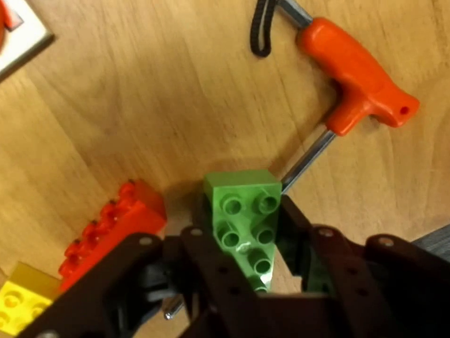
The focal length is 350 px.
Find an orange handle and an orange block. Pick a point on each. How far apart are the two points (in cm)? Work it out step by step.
Orange handle: pixel (356, 76), depth ≈ 16.8 cm
Orange block: pixel (120, 221), depth ≈ 16.0 cm
Gap across the image ≈ 13.3 cm
Depth gap = 16.8 - 16.0 = 0.8 cm
Total distance = √(gap across the image² + depth gap²) = √(13.3² + 0.8²) = 13.3 cm
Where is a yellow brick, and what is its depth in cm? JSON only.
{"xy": [19, 300], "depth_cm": 18.6}
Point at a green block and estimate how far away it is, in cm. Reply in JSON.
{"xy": [246, 212], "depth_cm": 15.6}
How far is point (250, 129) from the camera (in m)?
0.188
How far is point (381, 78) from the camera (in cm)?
17.0
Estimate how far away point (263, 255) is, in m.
0.161
